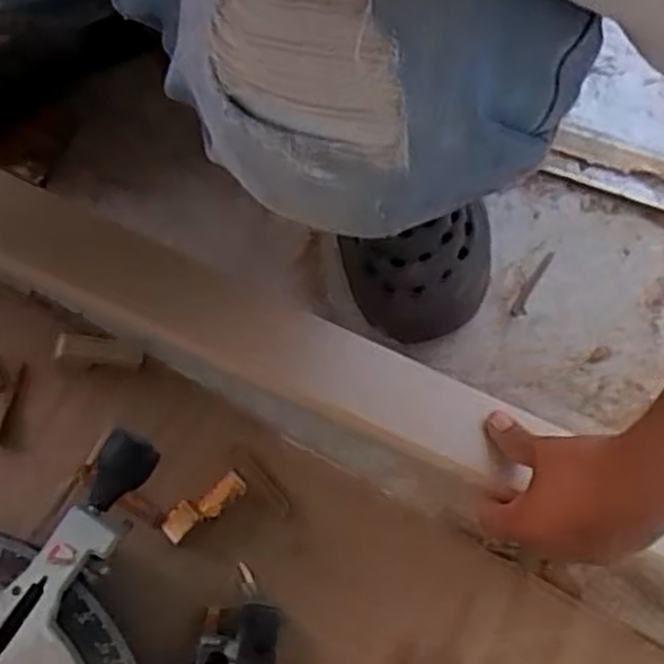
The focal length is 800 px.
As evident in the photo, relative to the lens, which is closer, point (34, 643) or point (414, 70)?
point (414, 70)

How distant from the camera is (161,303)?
1.790 ft

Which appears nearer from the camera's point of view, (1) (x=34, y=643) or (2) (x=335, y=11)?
(2) (x=335, y=11)

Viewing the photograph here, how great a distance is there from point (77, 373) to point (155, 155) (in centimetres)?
20.1

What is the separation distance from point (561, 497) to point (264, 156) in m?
0.341

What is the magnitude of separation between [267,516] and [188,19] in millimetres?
437

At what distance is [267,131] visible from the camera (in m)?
0.238

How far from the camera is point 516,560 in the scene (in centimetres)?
62.1

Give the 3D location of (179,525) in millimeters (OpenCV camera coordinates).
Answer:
(-115, 146, 597)

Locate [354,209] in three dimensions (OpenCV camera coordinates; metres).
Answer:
(0.007, -0.041, 0.269)

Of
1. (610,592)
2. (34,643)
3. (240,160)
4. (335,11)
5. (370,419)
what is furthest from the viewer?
(610,592)

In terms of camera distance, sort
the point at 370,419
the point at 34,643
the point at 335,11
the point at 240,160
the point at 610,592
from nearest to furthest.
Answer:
the point at 335,11, the point at 240,160, the point at 34,643, the point at 370,419, the point at 610,592

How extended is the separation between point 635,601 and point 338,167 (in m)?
0.517

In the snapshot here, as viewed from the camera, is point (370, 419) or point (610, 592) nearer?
point (370, 419)

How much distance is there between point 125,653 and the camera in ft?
1.759

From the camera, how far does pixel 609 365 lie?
0.678 meters

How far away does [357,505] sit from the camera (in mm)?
625

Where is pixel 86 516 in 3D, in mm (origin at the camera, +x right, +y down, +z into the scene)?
(-165, 125, 529)

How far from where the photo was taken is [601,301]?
27.17 inches

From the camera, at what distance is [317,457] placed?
2.054 feet

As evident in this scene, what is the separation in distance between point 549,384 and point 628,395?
64 mm

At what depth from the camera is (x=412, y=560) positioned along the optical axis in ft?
2.031

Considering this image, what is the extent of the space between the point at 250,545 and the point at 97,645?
13.1 cm
